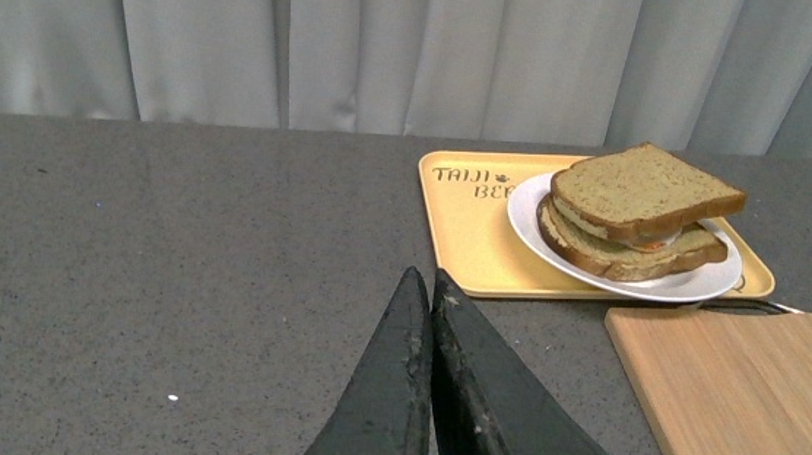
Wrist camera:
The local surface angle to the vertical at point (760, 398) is 90 deg.
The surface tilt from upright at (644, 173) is 82 deg.
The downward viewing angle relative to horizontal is 37 deg.
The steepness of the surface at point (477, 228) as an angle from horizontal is 1 deg.
